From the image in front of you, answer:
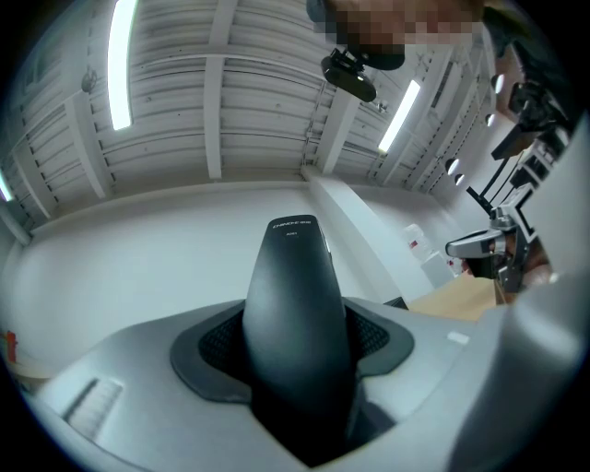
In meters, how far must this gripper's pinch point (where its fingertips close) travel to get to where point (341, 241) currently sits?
1.535

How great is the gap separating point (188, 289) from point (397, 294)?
1727 mm

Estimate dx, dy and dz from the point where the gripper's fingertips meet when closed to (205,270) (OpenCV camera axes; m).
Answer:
(-0.741, 0.233, 0.890)

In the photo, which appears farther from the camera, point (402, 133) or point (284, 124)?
point (402, 133)

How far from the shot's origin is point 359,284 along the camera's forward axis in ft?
4.083

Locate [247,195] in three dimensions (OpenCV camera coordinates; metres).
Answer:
(-0.598, -0.496, 1.655)

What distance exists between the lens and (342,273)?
1291mm

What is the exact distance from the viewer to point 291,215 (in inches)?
64.19

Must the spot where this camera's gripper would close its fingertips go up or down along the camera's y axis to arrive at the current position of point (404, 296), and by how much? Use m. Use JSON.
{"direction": "down", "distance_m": 0.476}

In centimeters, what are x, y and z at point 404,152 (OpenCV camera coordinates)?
(251.4, -191.9, 244.3)

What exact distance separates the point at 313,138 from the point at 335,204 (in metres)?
1.138

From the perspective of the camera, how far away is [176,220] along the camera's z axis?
46.24 inches

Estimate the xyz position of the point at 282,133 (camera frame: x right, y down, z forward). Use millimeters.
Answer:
(-175, -1405, 1654)

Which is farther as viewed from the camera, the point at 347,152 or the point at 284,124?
the point at 347,152

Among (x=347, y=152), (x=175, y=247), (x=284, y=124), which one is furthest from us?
(x=347, y=152)

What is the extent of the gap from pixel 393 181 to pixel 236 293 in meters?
4.652

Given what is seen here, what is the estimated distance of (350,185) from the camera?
239.0 centimetres

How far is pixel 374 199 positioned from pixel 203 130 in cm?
298.5

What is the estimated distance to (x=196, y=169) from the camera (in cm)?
154.7

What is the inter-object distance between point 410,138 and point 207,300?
4.349 metres

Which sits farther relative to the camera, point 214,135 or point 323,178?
point 323,178

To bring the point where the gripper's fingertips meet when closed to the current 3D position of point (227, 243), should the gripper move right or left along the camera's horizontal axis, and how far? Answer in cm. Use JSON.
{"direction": "left", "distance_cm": 63.0}

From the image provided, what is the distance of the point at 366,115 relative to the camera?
5.686ft

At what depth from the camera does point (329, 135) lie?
168.7cm

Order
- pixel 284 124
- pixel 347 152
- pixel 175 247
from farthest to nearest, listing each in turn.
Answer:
pixel 347 152, pixel 284 124, pixel 175 247

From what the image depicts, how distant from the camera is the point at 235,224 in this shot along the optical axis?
135.0 cm

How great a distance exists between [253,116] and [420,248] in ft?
8.450
